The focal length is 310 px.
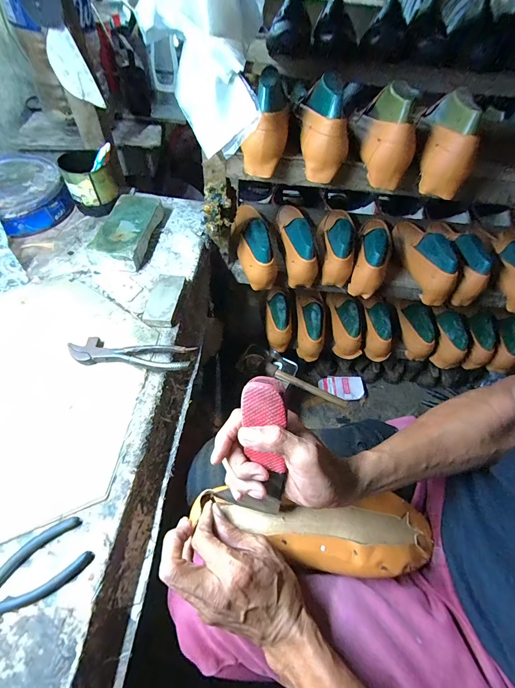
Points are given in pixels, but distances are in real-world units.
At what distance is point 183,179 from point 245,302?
0.590m

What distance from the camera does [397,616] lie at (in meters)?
0.342

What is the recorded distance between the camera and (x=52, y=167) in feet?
2.133

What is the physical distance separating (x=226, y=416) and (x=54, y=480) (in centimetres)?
67.3

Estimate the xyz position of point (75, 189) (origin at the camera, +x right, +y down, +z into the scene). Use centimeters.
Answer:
(-36.0, -30.4, 61.2)

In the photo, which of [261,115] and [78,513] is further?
[261,115]

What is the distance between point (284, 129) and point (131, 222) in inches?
13.03

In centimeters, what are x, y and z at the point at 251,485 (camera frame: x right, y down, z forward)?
(-0.6, 14.1, 30.8)

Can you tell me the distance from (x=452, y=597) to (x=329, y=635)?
0.142 m

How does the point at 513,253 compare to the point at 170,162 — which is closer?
the point at 513,253

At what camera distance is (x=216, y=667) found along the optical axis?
0.354 meters

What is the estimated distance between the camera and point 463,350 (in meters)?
0.852

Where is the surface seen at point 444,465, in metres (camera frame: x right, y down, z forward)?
(0.202, 0.132, 0.334)

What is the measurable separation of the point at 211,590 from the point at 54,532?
0.645 ft

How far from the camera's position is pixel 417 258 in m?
0.725

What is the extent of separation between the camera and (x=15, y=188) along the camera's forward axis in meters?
0.620

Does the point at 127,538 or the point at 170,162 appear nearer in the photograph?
the point at 127,538

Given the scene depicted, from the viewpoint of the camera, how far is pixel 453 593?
34.3 cm

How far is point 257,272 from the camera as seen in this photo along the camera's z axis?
66.9 centimetres

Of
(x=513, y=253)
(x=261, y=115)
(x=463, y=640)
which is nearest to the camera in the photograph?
(x=463, y=640)

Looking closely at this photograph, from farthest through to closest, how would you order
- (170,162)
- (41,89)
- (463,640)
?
(170,162)
(41,89)
(463,640)

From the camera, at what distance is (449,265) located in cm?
67.0

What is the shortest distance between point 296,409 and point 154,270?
66.2 cm
